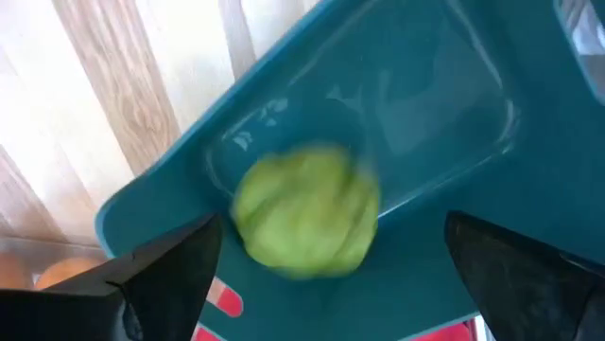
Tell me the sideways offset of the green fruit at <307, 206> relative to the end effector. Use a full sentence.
To line the gripper up with the green fruit at <307, 206>, it needs to move 0.4 in to the left.
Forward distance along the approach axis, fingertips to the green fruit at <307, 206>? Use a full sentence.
Along the gripper's pointing direction, the green fruit at <307, 206> lies ahead of the fingertips by 1.1 in.
